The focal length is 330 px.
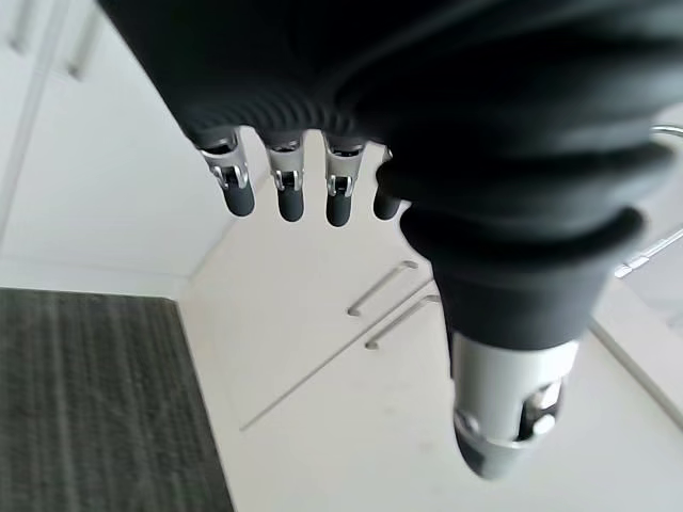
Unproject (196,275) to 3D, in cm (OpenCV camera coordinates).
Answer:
(-39.6, -0.3, 88.0)

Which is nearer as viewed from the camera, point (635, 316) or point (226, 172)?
point (226, 172)

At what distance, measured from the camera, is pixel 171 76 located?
0.063 m

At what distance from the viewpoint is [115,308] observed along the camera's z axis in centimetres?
77.9

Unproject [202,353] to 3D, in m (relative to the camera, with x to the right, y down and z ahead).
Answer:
(-0.357, 0.190, 0.823)

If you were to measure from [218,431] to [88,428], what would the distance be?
0.800 feet

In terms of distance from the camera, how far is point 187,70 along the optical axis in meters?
0.062

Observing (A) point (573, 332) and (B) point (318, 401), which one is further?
(B) point (318, 401)

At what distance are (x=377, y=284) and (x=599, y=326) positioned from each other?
0.269 m

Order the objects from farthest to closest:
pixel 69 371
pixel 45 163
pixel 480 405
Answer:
pixel 69 371 → pixel 45 163 → pixel 480 405

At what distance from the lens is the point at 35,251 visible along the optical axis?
2.083 ft

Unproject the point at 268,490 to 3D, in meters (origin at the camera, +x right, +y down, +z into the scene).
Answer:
(-0.147, 0.405, 0.631)

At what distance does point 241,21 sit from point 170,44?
1.5 centimetres

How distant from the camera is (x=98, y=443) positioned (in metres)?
0.598

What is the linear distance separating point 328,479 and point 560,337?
0.595 meters

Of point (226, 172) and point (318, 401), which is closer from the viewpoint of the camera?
point (226, 172)

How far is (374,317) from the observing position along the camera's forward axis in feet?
1.700

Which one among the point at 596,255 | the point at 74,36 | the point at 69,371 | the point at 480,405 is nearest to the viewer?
the point at 596,255

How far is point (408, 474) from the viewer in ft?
1.521

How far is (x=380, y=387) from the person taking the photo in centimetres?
50.6

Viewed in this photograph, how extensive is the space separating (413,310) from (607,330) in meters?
0.222

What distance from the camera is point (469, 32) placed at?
0.042 meters
